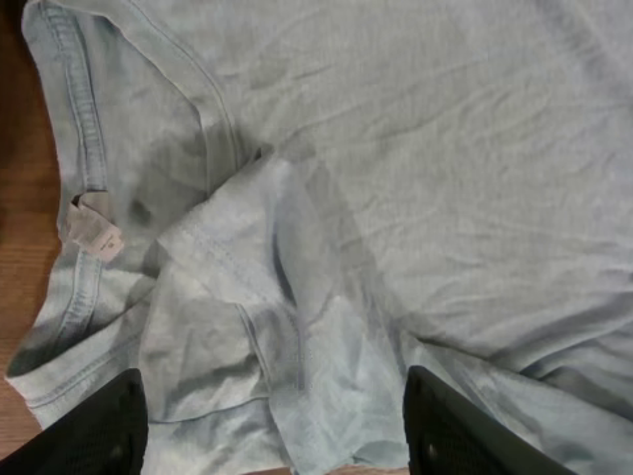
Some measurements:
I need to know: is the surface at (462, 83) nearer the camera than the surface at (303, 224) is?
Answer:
no
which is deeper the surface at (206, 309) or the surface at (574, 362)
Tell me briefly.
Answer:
That's the surface at (574, 362).
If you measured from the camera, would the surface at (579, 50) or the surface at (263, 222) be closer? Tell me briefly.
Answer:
It looks like the surface at (263, 222) is nearer.
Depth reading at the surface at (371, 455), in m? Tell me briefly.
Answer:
0.228 m or so.
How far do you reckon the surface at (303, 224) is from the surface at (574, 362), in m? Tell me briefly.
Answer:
Straight line: 0.195 m.
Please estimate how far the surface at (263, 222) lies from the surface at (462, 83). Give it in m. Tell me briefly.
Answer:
~0.145 m
